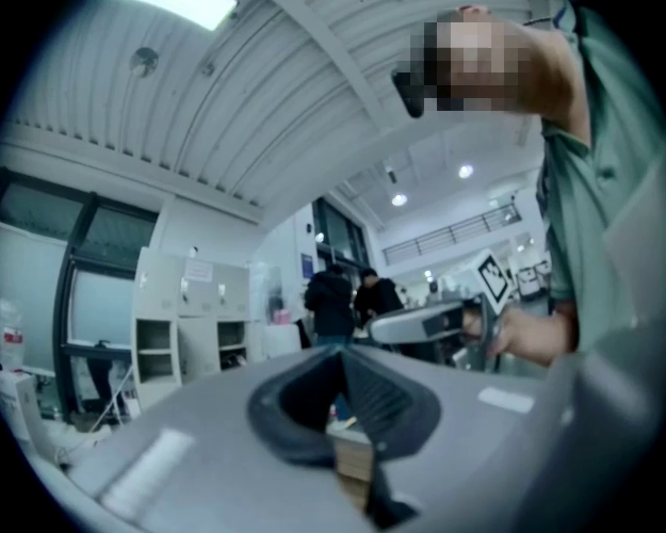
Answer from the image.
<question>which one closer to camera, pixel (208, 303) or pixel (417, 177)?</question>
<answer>Pixel (208, 303)</answer>
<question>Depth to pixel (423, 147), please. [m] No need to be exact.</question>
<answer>3.8 m</answer>
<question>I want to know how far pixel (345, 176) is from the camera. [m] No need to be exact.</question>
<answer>1.5 m</answer>
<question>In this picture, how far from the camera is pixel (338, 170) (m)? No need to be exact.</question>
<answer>1.4 m</answer>
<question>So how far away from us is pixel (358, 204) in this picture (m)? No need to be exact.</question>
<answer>5.5 m</answer>
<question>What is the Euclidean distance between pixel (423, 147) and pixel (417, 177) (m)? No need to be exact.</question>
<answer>1.2 m</answer>
